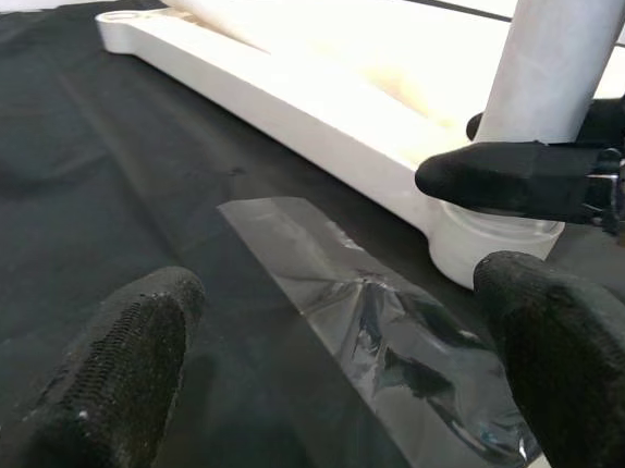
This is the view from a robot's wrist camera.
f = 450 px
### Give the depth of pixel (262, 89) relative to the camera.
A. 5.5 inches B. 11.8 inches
B

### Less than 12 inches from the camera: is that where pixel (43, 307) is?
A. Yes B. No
A

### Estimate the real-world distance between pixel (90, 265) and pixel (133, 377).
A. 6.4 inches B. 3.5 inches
A

